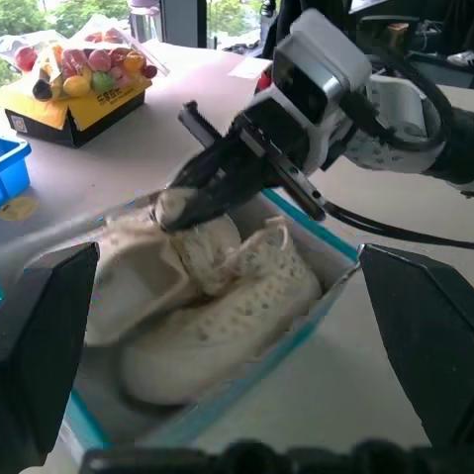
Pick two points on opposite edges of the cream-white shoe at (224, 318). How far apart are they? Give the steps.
True span ~ 14.2 cm
Edge pixels: (132, 394), (300, 257)
Span in the image = sqrt((300 - 132)**2 + (394 - 257)**2) = 217 px
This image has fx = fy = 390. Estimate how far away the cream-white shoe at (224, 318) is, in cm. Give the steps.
Depth = focal length * true span / span in the image = 390 * 14.2 / 217 = 25.5 cm
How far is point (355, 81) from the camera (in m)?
0.199
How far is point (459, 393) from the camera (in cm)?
6.5
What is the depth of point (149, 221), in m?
0.251
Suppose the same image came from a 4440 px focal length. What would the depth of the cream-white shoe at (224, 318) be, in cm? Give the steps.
Depth = focal length * true span / span in the image = 4440 * 14.2 / 217 = 290.5 cm
